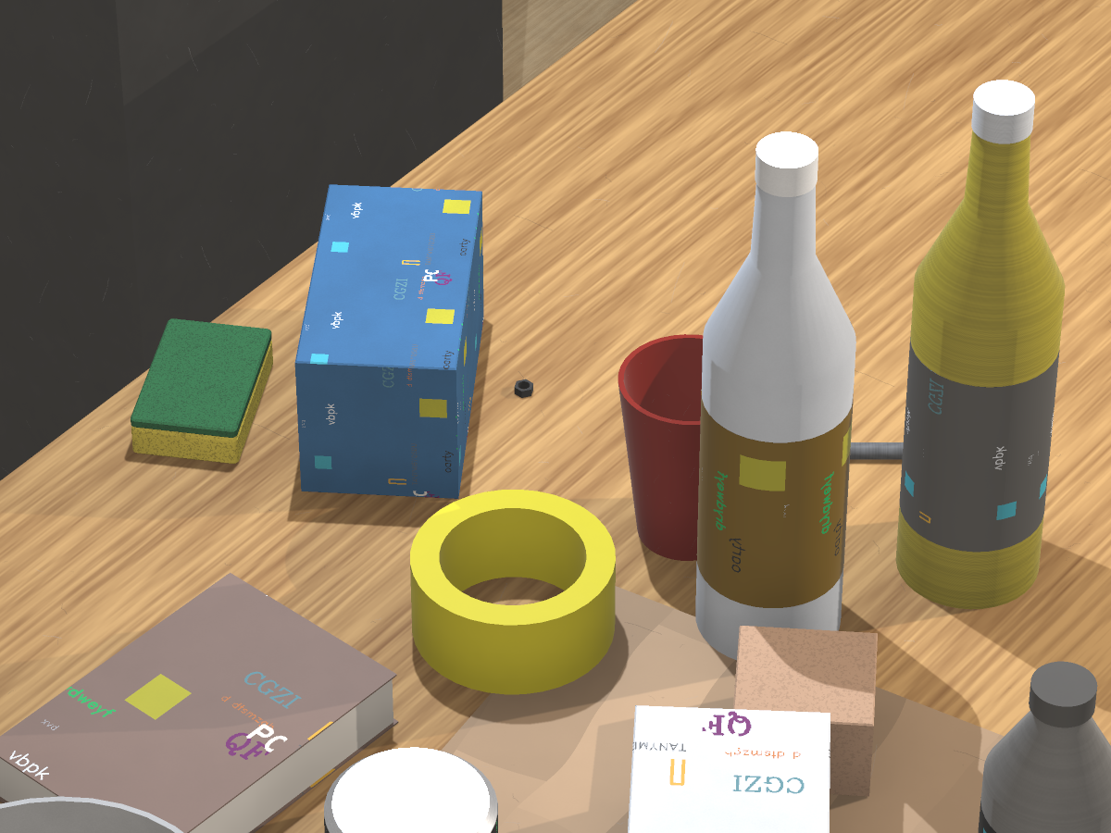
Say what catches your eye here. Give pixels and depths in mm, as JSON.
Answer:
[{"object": "box", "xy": [816, 687], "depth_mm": 2161}, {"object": "bottle", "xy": [775, 421], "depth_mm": 2143}]

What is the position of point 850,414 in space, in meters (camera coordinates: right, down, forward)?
(0.147, -0.001, 2.174)

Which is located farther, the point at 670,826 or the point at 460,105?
the point at 460,105

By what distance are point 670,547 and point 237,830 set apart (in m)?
0.303

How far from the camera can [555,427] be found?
94.40 inches

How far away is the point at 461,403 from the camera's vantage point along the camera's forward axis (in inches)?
92.09

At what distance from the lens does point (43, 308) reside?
11.369 ft

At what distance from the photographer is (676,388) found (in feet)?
7.577

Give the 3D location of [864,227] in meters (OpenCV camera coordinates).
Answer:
(0.180, -0.110, 2.539)

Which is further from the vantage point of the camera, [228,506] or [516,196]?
[516,196]

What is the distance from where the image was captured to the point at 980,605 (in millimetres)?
2281

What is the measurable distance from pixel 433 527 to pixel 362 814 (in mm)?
201

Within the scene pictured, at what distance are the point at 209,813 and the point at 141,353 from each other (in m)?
1.329

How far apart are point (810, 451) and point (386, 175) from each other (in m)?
1.485

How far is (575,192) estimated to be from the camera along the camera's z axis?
256.6 cm

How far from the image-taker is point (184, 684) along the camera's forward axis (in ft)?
7.179

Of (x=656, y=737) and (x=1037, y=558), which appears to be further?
(x=1037, y=558)

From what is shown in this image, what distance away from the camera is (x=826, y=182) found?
2573mm
